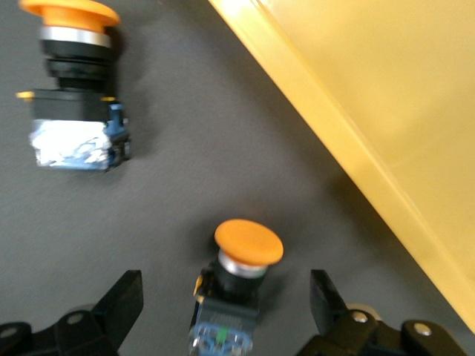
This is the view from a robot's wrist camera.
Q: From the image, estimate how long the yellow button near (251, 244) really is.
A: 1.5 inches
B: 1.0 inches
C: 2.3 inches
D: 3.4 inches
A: A
